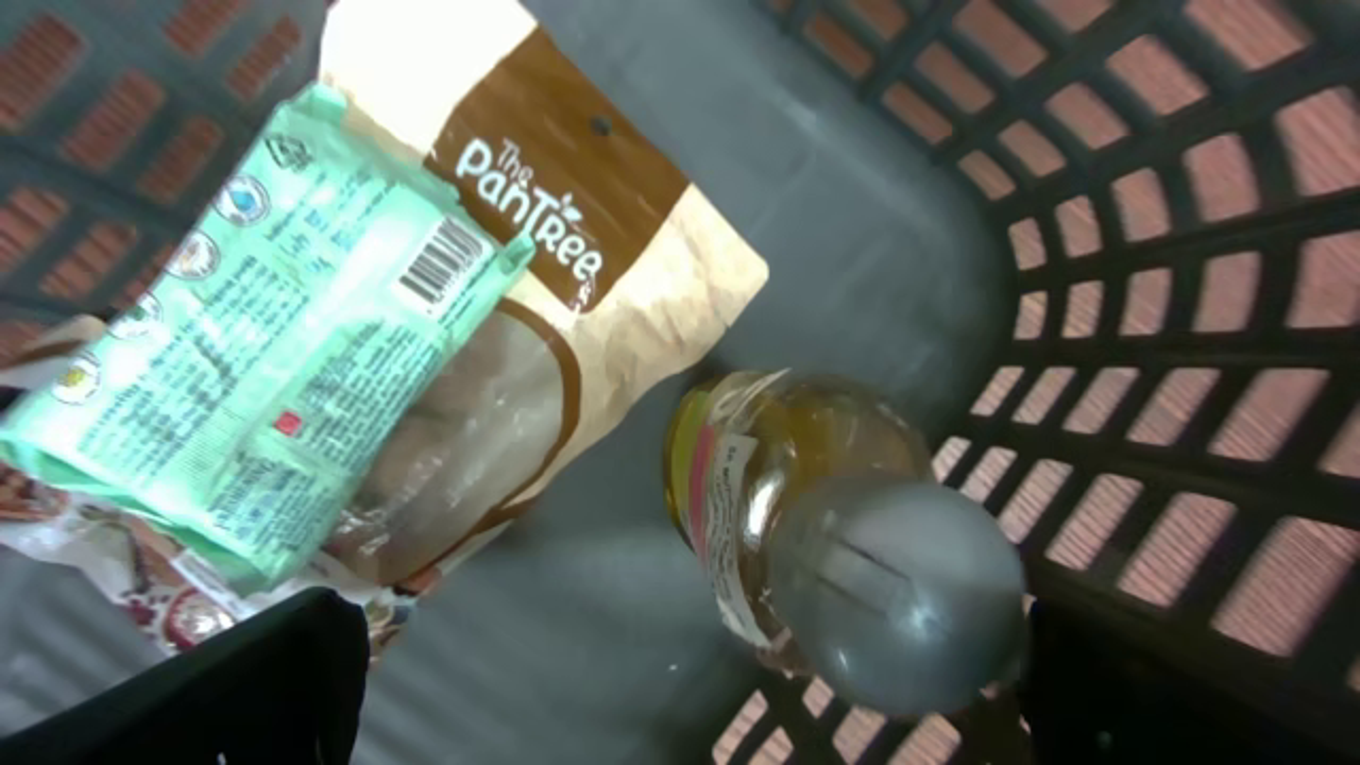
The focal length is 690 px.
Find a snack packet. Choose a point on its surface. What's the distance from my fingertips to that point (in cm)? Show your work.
Where the fingertips would meet: pixel (675, 628), depth ~ 9.5 cm
Snack packet: pixel (215, 421), depth ~ 17.1 cm
Ahead = object depth - fingertip depth = 17.1 - 9.5 = 7.6 cm
Right of the fingertips ~ -11.6 cm
Down from the fingertips ~ -2.4 cm
Distance = sqrt(ahead**2 + right**2 + down**2) = sqrt(7.6**2 + (-11.6)**2 + (-2.4)**2) = 14.1 cm
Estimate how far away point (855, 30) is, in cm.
21.9
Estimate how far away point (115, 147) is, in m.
0.17
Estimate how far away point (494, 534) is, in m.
0.24
